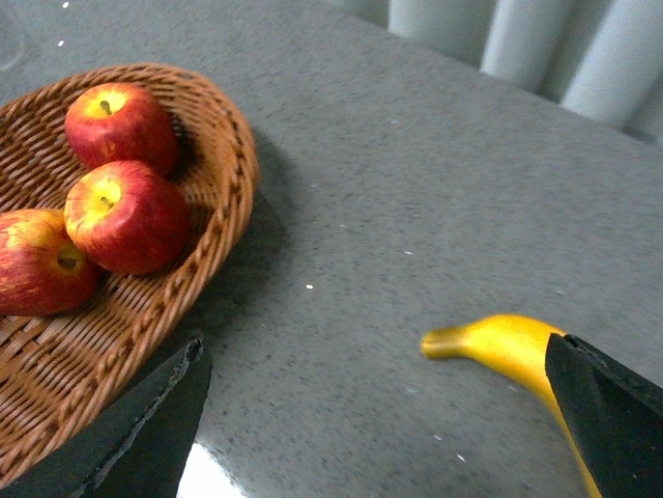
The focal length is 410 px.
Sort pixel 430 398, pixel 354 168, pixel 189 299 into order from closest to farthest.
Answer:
pixel 189 299 → pixel 430 398 → pixel 354 168

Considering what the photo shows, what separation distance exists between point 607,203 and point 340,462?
0.26 metres

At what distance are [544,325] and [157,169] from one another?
11.02 inches

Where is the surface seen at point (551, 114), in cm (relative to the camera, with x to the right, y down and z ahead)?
(18.6, -11.8, 34.6)

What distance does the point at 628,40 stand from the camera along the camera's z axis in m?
0.29

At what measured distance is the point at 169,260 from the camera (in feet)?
0.92

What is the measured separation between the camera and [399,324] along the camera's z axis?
26.9cm

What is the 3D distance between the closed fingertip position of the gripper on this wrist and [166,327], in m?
0.15

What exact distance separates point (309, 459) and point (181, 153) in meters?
0.25

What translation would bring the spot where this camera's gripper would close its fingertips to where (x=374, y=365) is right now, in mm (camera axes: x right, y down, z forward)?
(19, 47, 157)

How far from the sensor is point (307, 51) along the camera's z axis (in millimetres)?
431

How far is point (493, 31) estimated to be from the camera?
1.163 feet

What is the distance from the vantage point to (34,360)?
0.27 metres

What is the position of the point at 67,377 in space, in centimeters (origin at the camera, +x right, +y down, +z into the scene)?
(-16.9, 7.9, 26.1)

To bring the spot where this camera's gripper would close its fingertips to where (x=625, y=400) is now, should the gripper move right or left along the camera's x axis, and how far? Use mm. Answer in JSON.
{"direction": "right", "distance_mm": 48}

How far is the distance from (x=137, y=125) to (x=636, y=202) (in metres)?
0.36

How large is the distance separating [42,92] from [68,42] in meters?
0.23

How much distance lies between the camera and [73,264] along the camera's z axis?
26.4cm

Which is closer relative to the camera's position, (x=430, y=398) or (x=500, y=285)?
(x=430, y=398)

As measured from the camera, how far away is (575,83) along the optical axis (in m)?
0.35

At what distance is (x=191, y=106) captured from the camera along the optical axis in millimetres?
314

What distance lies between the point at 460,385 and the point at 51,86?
38.9cm

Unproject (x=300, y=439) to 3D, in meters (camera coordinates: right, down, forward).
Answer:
(-0.018, 0.109, 0.241)

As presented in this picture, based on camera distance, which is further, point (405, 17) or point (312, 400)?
point (405, 17)

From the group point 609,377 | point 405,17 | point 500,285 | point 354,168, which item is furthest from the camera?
point 405,17

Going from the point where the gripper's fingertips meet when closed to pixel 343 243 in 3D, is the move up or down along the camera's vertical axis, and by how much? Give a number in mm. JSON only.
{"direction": "up", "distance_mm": 30}
